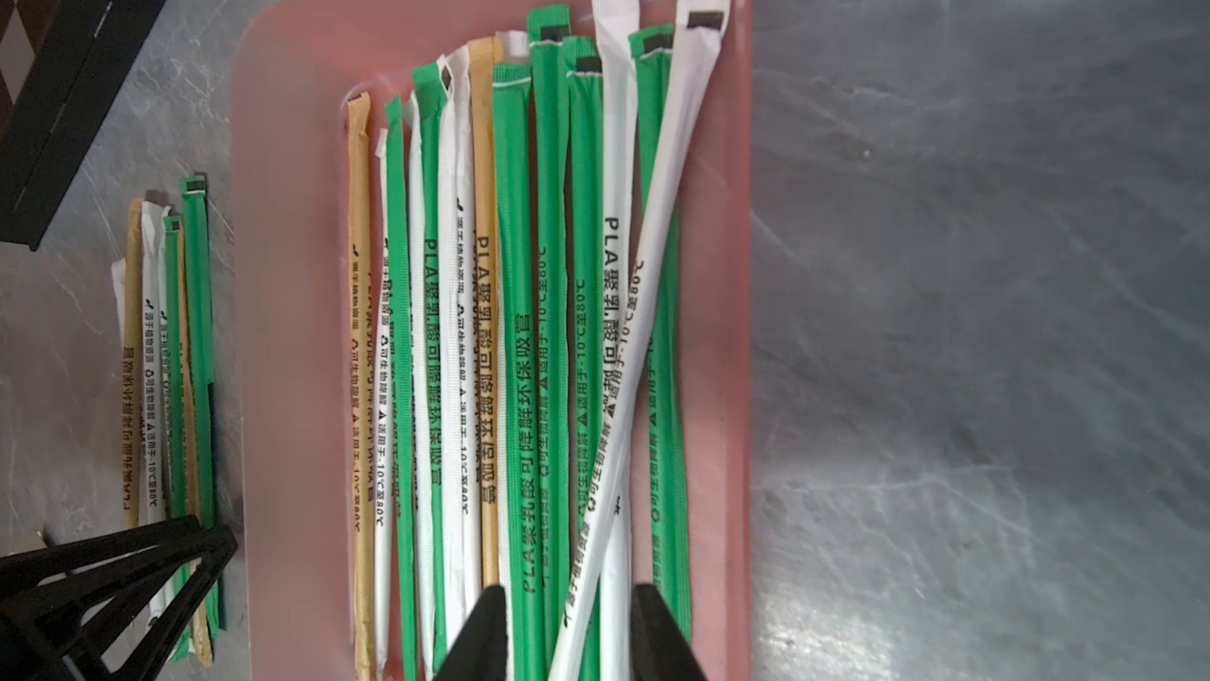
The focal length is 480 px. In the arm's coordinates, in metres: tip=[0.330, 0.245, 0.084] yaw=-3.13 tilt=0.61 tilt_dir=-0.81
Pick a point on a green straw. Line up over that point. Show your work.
Green straw: pixel (510, 73)
Going straight down, the gripper lands at: (657, 509)
Error right in the image ≈ -0.051 m
Error up in the image ≈ 0.135 m
Image right, in the arm's axes = (cos(yaw), sin(yaw)) = (cos(-3.13), sin(-3.13)) = (-1.000, -0.012)
Image up, in the arm's axes = (-sin(yaw), cos(yaw)) = (0.012, -1.000)
Move = error right × image right + error up × image up = -0.051 × (-1.000, -0.012) + 0.135 × (0.012, -1.000) = (0.053, -0.134) m
Goal = tip + move = (0.330, 0.245) + (0.053, -0.134) = (0.383, 0.111) m
Length of the move = √(0.053² + (-0.134)²) = 0.144 m
Lined up before moving (within 0.02 m)? 0.144 ≥ 0.02, so no
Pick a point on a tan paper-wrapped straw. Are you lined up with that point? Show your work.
Tan paper-wrapped straw: pixel (359, 106)
Going straight down, the gripper lands at: (657, 509)
Error right in the image ≈ -0.131 m
Error up in the image ≈ 0.141 m
Image right, in the arm's axes = (cos(yaw), sin(yaw)) = (cos(-3.13), sin(-3.13)) = (-1.000, -0.012)
Image up, in the arm's axes = (-sin(yaw), cos(yaw)) = (0.012, -1.000)
Move = error right × image right + error up × image up = -0.131 × (-1.000, -0.012) + 0.141 × (0.012, -1.000) = (0.133, -0.139) m
Goal = tip + move = (0.330, 0.245) + (0.133, -0.139) = (0.463, 0.106) m
Length of the move = √(0.133² + (-0.139)²) = 0.192 m
Lined up (within 0.02 m)? 0.192 ≥ 0.02, so no
